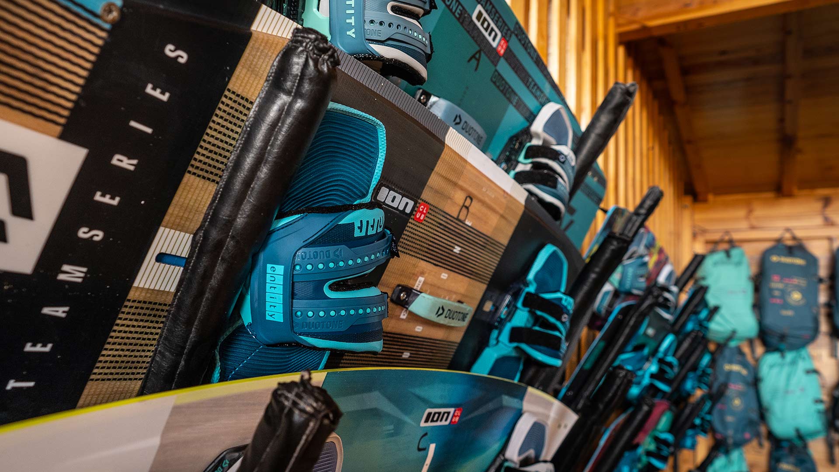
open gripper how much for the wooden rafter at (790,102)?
0.108m
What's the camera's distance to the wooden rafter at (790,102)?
4.253m
